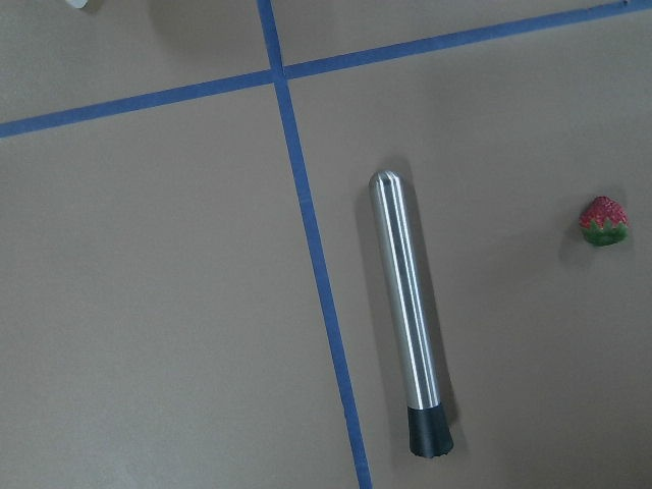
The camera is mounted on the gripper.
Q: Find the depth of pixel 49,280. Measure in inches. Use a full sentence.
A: Pixel 49,280 has a depth from the camera of 13.6 inches.
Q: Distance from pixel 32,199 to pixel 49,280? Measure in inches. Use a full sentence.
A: The distance separating pixel 49,280 and pixel 32,199 is roughly 2.4 inches.
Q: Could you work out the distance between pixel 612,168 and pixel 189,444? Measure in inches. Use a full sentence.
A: Measured in 3D, the distance from pixel 612,168 to pixel 189,444 is 15.1 inches.
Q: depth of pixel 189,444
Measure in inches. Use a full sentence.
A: Along the camera's viewing axis, pixel 189,444 is 14.1 inches out.
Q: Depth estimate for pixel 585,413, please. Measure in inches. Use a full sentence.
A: The estimated depth of pixel 585,413 from the camera is 14.6 inches.
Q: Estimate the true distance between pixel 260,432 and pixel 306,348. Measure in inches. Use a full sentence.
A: The segment joining pixel 260,432 and pixel 306,348 has a length of 2.9 inches.
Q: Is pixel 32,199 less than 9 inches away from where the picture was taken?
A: no
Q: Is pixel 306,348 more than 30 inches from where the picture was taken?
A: no
